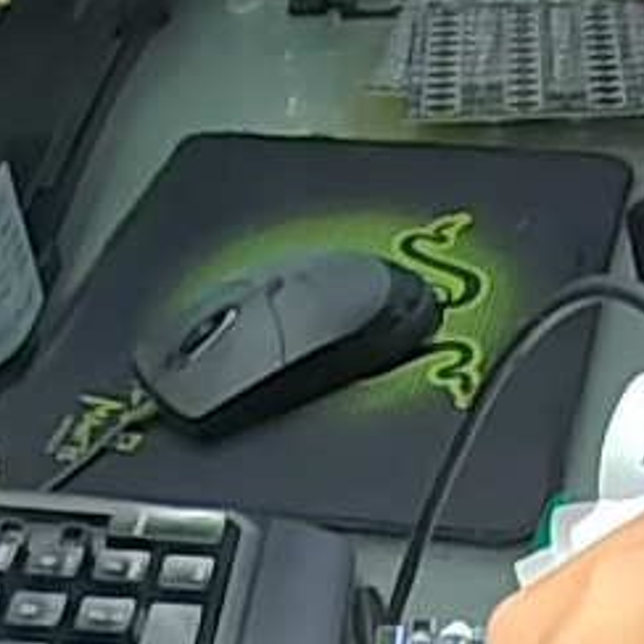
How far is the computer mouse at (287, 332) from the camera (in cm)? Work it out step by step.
Endpoints: (145, 392), (421, 277)
Real size ≈ 10.8 cm
Apparent size = sqrt((421 - 145)^2 + (392 - 277)^2) = 299 px
Focal length ≈ 1490 px
Distance from the camera = focal length * real size / apparent size = 1490 * 10.8 / 299 = 53.8 cm
